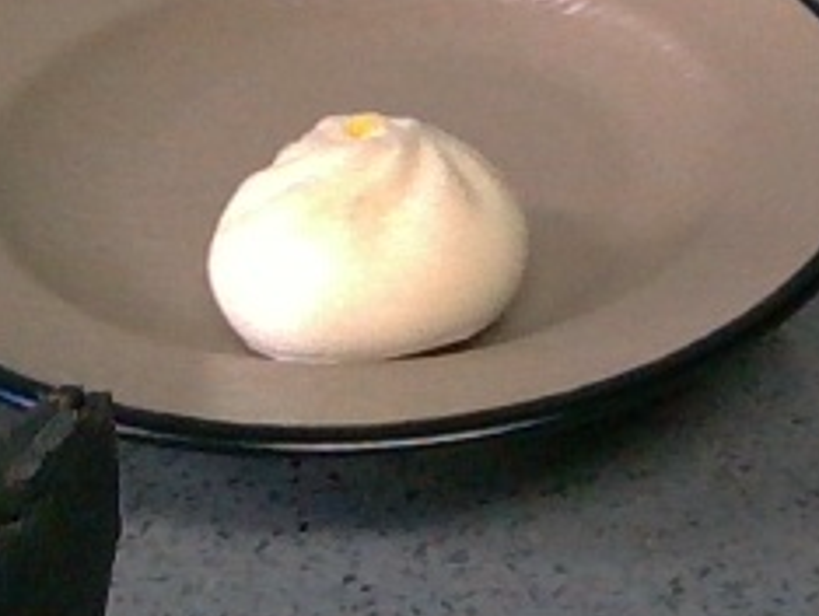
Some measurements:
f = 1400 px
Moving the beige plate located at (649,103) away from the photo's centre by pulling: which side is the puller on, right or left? right
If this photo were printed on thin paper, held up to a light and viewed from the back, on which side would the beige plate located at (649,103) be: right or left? left
